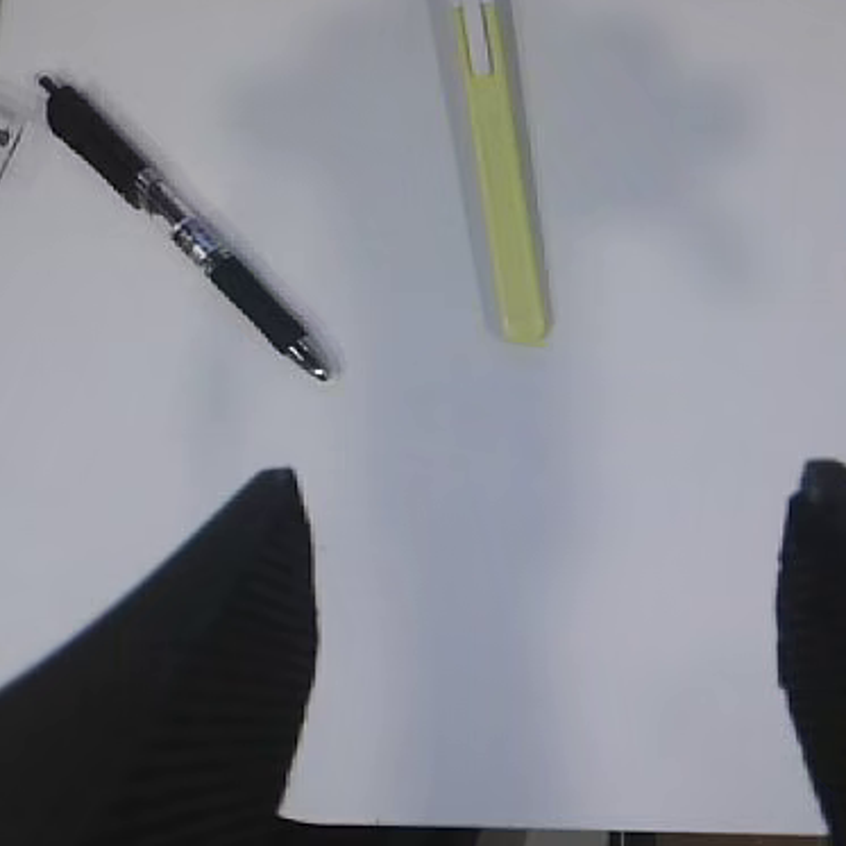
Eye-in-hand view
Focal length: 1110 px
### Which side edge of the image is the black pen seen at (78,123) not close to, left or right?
right

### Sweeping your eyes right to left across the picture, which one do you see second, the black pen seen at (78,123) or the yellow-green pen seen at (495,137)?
the black pen

